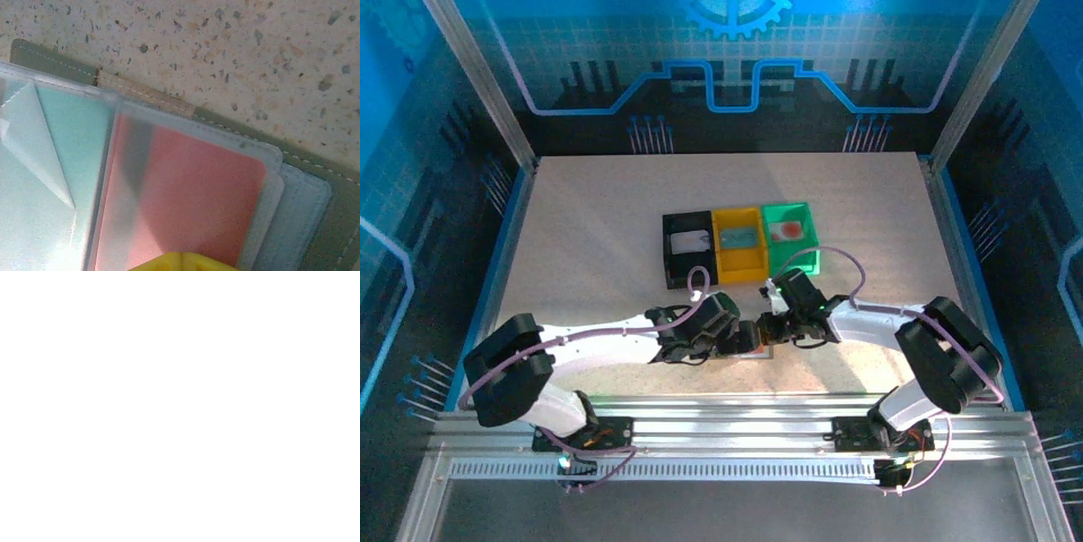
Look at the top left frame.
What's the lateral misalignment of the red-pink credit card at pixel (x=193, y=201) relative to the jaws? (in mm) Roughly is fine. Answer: right 3 millimeters
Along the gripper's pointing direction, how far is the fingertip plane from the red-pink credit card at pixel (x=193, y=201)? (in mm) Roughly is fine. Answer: 5 millimeters
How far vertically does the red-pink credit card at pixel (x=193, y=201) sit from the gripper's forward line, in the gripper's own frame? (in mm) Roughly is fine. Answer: up 22 millimeters
